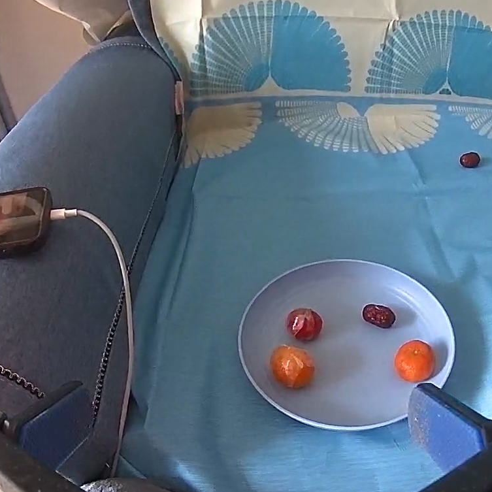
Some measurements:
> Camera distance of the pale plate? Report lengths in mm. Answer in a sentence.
Relative to the camera, the pale plate sits at a depth of 407 mm.
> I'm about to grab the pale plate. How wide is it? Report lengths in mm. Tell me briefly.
For the pale plate, the width is 198 mm.
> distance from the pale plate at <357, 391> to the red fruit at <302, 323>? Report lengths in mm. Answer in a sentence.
The red fruit at <302, 323> lies at a distance from the pale plate at <357, 391> of about 80 mm.
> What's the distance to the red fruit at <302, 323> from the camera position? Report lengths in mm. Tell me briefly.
The depth of the red fruit at <302, 323> is 442 mm.
